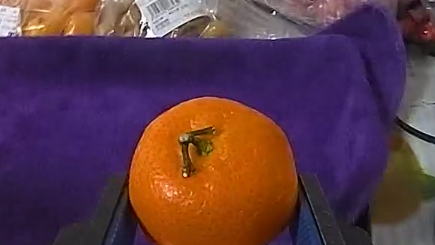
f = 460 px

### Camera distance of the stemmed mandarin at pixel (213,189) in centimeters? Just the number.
9.7

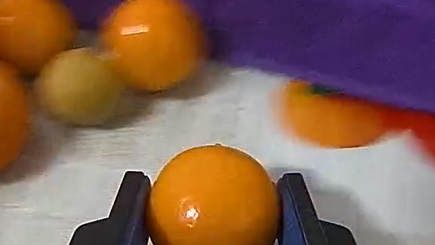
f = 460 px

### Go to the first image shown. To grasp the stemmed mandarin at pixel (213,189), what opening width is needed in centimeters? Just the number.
4.0

